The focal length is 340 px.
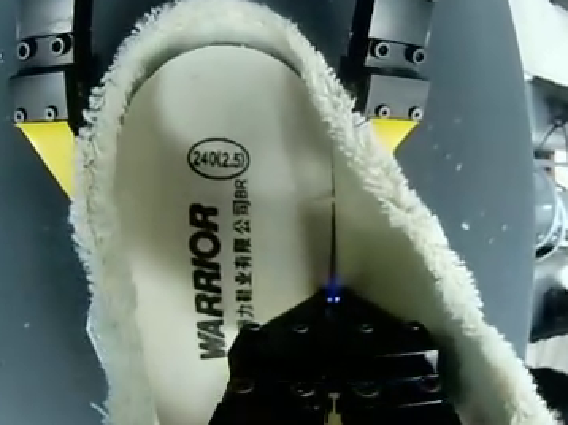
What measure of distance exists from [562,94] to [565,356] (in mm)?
1697

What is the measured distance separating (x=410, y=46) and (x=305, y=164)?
4.5 centimetres

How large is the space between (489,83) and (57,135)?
199 millimetres

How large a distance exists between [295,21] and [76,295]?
5.48 inches

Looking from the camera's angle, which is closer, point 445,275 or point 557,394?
point 445,275

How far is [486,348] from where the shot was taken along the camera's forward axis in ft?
0.203

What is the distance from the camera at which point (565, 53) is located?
1232 mm

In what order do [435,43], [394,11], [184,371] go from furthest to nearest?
[435,43]
[184,371]
[394,11]

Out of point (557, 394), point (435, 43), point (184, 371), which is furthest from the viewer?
point (557, 394)

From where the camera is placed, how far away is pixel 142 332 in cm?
9.2

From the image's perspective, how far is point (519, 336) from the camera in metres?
0.166

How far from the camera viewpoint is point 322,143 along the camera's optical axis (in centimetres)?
9.4

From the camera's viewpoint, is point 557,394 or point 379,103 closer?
point 379,103

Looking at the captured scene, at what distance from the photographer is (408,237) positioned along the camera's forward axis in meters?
0.080

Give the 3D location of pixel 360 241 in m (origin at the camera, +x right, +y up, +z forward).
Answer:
(0.022, -0.009, 0.093)

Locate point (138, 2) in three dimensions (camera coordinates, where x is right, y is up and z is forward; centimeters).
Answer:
(-6.2, 8.0, 10.6)

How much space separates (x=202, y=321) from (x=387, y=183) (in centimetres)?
6.9

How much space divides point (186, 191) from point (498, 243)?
0.520 feet

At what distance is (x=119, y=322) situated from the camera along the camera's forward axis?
86 mm

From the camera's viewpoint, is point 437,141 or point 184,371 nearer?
point 184,371

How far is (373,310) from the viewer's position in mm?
91

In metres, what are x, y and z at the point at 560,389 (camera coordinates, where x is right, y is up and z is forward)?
(0.871, -0.636, 0.710)

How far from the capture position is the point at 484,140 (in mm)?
150
